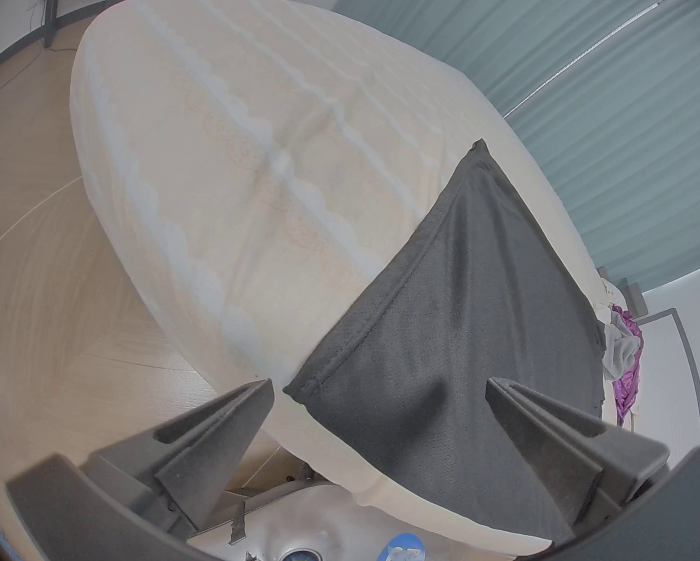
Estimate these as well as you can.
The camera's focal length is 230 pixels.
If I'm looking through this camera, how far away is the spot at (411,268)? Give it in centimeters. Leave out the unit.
14.8
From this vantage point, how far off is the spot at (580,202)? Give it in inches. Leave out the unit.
40.3
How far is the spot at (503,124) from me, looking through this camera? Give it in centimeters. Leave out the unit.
76.4
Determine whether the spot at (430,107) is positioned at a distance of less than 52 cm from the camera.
Yes
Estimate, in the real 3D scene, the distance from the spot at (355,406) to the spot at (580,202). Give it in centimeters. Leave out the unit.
184.4
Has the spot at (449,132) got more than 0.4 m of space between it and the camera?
No
